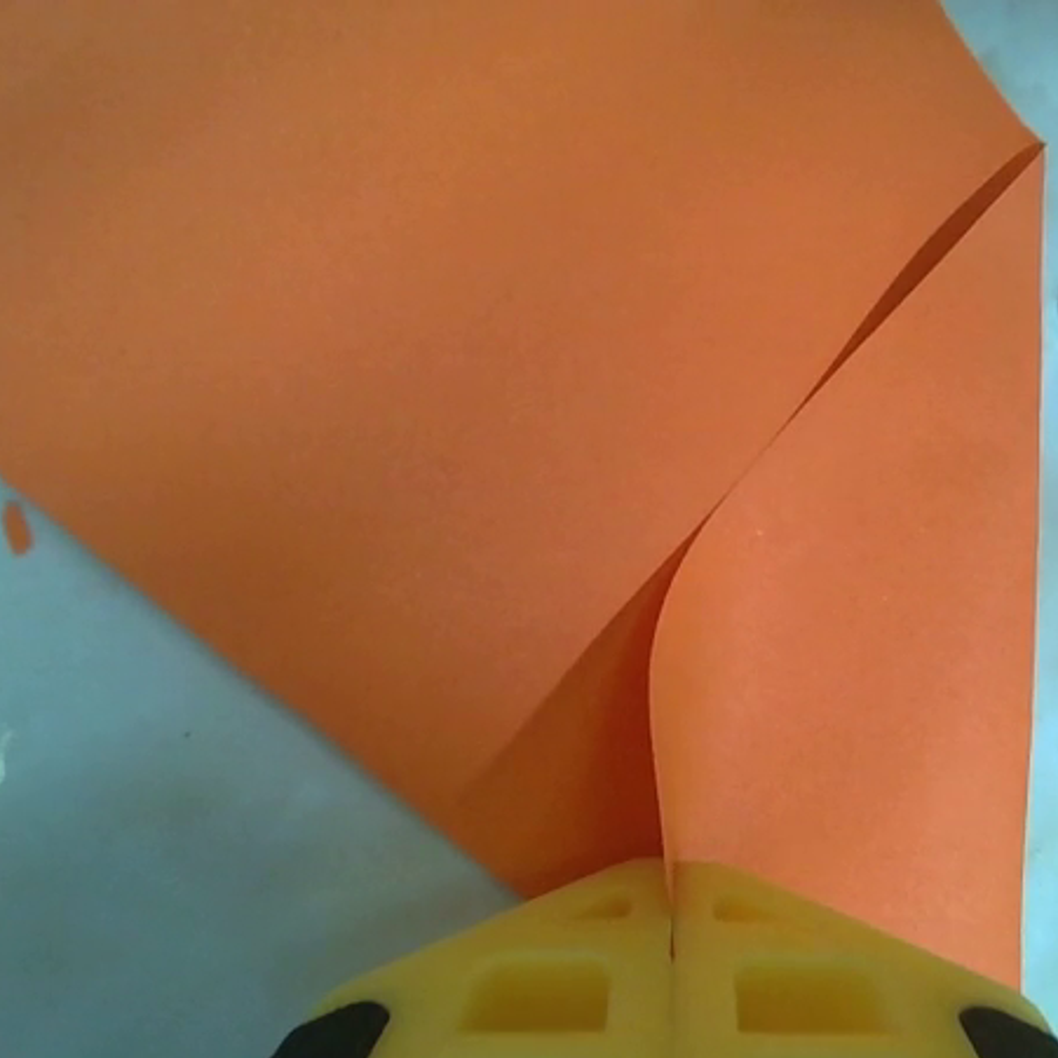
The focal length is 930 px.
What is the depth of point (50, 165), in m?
0.069
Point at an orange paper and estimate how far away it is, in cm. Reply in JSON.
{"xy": [388, 322], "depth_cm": 7.8}
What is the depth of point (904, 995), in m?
0.066
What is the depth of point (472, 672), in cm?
8.4
